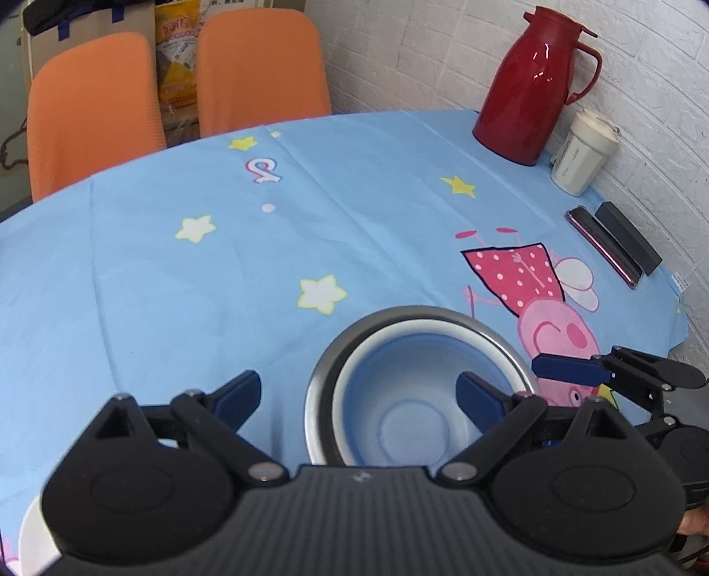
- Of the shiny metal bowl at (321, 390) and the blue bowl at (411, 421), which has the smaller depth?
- That would be the shiny metal bowl.
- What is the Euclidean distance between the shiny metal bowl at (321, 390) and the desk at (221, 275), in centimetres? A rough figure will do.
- 14 centimetres or so.
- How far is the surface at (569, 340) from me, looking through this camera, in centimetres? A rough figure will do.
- Close to 28 centimetres.
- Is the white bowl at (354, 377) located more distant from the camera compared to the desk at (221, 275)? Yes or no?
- no
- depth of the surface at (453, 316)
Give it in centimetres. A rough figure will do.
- Roughly 21 centimetres from the viewpoint.
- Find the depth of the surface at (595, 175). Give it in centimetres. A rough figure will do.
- It's 45 centimetres away.
